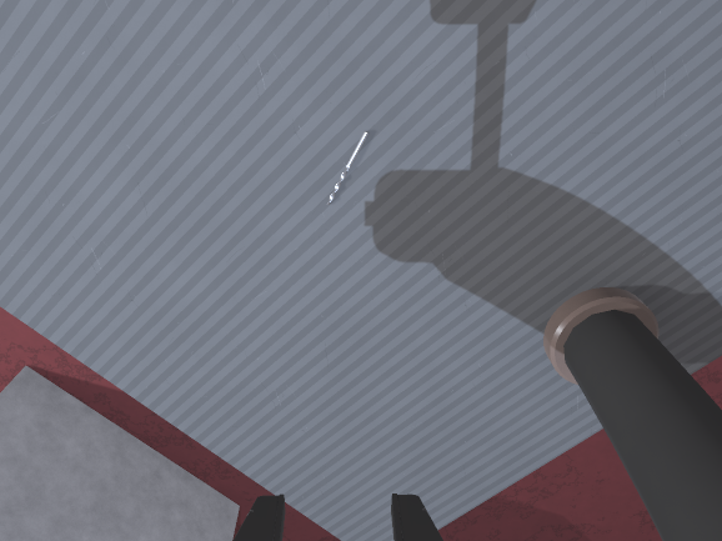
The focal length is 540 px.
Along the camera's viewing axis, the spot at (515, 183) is 40.9 cm out.
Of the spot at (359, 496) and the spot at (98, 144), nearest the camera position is the spot at (98, 144).
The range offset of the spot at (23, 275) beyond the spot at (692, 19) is 6.6 cm.
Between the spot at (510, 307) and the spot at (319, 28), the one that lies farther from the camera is the spot at (510, 307).
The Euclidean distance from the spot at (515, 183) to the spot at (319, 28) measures 17.9 cm.
